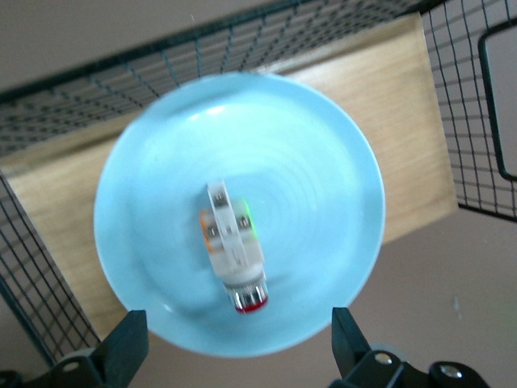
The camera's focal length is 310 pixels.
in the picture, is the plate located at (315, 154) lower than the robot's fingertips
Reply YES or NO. NO
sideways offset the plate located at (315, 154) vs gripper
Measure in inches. 1.9 in to the right
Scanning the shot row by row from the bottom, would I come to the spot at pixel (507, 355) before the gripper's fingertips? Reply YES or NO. YES
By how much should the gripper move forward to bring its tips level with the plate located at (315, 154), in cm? 6.2 cm
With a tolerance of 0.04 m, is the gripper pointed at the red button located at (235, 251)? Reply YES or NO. YES
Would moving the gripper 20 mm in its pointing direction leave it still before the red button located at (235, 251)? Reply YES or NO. YES
